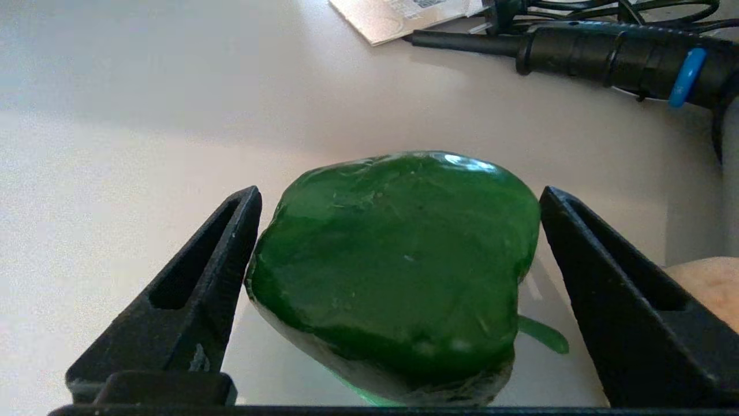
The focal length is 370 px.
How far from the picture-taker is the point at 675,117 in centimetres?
21.7

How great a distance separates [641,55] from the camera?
0.668ft

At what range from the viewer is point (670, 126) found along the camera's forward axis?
212mm

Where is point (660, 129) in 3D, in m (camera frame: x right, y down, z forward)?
(0.167, -0.045, 0.211)

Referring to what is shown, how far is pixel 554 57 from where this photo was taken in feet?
0.741

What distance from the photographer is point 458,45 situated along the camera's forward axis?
9.84 inches

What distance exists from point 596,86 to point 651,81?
3.2 centimetres

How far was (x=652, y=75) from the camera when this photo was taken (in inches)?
8.01

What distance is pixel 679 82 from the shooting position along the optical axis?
19.2 centimetres

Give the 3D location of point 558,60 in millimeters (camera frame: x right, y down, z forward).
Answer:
(115, -90, 226)

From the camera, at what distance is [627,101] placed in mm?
225

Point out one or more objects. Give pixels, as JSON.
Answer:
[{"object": "potato", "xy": [706, 283]}, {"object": "bell pepper", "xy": [398, 259]}]

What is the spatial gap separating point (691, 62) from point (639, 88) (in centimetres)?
2.7
